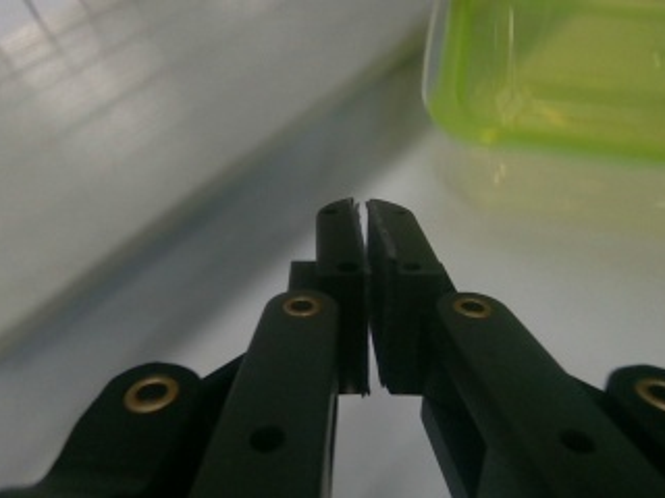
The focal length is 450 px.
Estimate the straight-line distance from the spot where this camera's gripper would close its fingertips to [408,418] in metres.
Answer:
0.062

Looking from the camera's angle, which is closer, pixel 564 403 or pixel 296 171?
pixel 564 403

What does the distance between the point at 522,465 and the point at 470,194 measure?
5.91 inches

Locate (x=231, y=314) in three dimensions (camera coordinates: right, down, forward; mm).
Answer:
(-36, 23, 162)

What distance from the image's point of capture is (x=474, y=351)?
6.7cm

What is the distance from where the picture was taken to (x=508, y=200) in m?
0.186

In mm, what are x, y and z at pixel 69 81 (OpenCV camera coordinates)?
(-122, -77, 207)

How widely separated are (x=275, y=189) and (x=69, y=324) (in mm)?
92

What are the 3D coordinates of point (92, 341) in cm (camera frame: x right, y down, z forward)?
(-8.4, 3.2, 15.7)

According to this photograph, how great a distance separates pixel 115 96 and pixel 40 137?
0.036m

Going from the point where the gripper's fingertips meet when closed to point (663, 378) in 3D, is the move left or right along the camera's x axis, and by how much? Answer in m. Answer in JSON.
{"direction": "right", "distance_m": 0.037}

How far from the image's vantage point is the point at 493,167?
19.5 cm

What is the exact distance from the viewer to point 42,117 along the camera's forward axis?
0.195 meters

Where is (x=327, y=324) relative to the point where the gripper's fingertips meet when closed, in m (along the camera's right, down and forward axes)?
(-0.010, 0.010, -0.038)

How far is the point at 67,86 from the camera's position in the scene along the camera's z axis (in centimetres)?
20.5

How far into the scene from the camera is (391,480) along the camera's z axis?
0.439 feet

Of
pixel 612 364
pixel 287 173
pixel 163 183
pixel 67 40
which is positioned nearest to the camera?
pixel 612 364

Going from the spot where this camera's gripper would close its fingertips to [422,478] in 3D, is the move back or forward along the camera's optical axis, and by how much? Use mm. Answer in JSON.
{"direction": "forward", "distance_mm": 22}

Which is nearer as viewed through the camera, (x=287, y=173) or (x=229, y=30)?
(x=287, y=173)

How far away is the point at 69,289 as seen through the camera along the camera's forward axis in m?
0.153

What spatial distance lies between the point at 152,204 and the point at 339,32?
0.412 ft

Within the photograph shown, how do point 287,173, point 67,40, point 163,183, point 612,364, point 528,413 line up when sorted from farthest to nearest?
1. point 67,40
2. point 287,173
3. point 163,183
4. point 612,364
5. point 528,413

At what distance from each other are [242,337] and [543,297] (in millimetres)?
109

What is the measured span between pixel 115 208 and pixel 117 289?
0.100ft

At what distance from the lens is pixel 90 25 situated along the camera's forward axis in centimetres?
22.9

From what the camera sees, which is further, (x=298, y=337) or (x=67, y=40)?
(x=67, y=40)

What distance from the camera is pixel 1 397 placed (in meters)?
0.147
